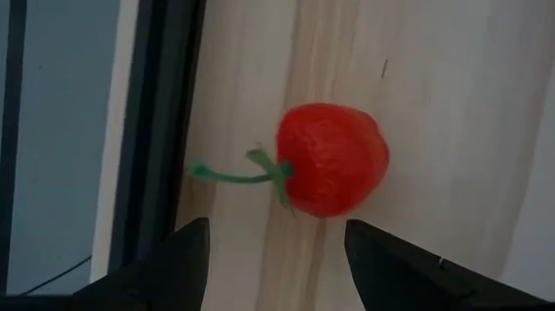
tool tip to the red cherry-like toy at x=331, y=160: 31 mm
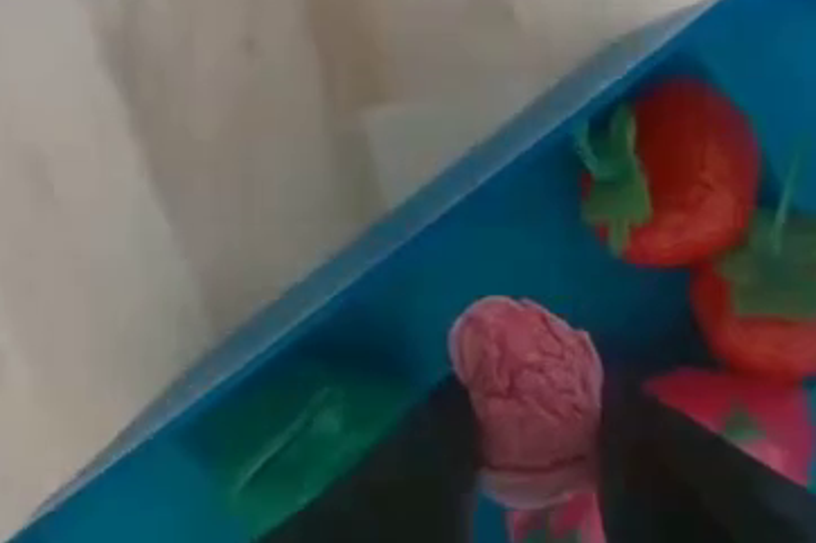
tool tip to the pink bumpy berry at x=526, y=381: 13 mm
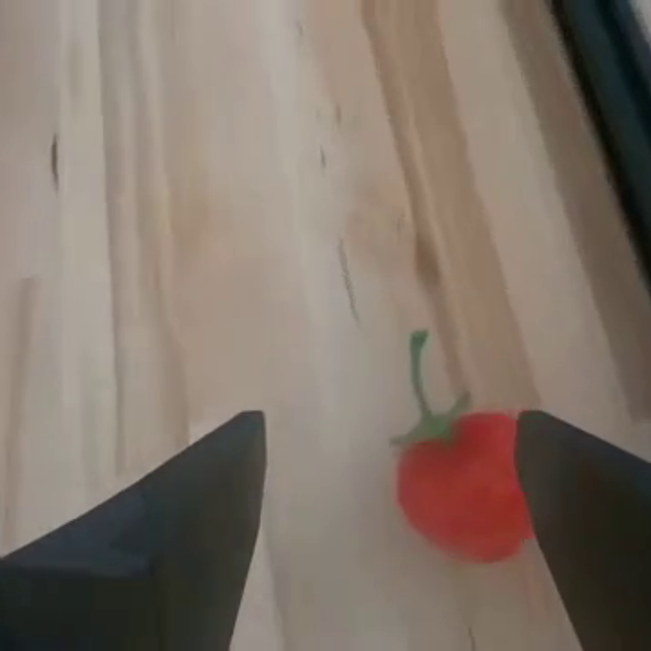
tool tip to the small red tomato at x=463, y=487: 48 mm
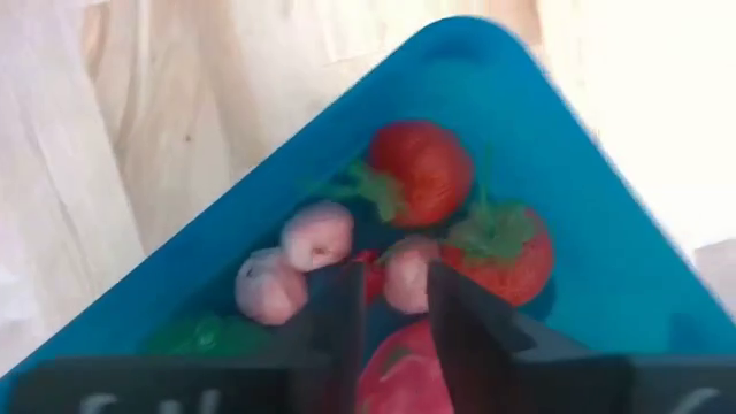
tool tip to the shallow teal-blue plastic tupperware at x=598, y=196: 107 mm
